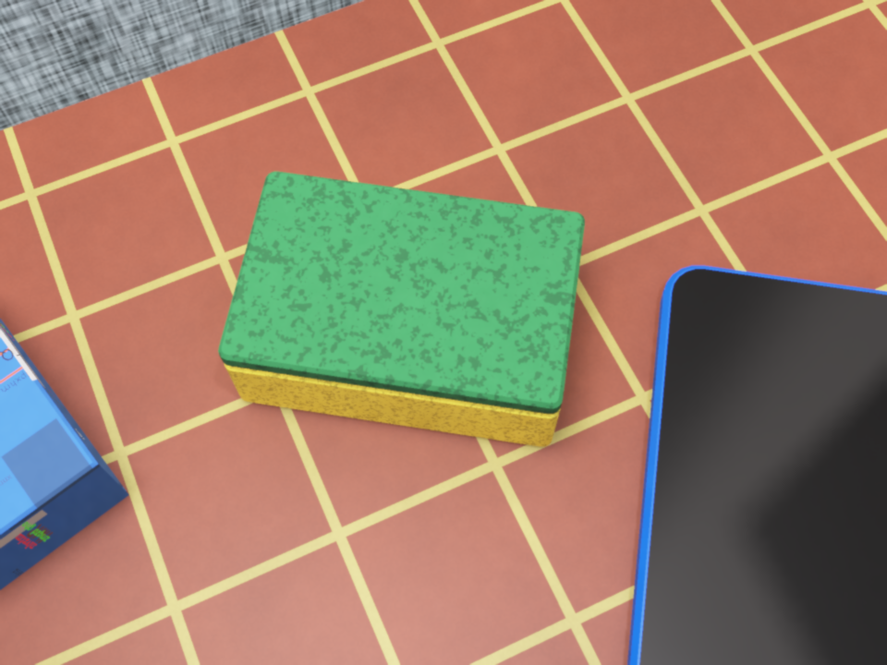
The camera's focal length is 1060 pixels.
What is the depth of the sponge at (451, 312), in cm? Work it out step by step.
True span ≈ 8.5 cm
Edge pixels: (238, 280), (570, 331)
Span in pixels = √((570 − 238)² + (331 − 280)²) = 336 px
Depth = focal length × true span ÷ span in pixels = 1060 × 8.5 ÷ 336 = 26.8 cm
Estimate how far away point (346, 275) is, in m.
0.27
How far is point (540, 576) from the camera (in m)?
0.27
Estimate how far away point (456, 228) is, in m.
0.28
